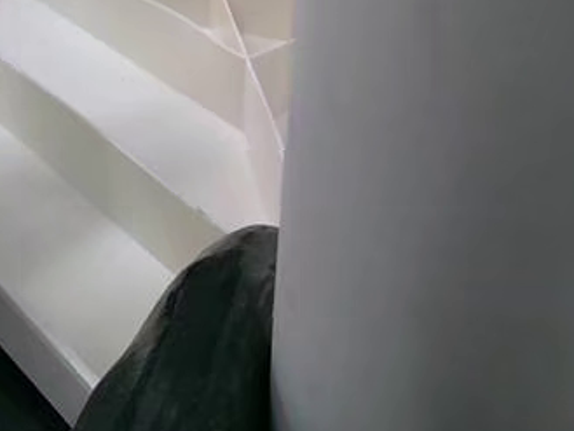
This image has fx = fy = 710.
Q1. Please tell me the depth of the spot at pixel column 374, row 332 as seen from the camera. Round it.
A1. 5 cm

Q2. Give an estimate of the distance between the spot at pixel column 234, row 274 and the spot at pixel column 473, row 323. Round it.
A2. 3 cm

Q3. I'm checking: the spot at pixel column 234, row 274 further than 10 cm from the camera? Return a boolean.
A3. false

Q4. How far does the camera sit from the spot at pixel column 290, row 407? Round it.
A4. 6 cm

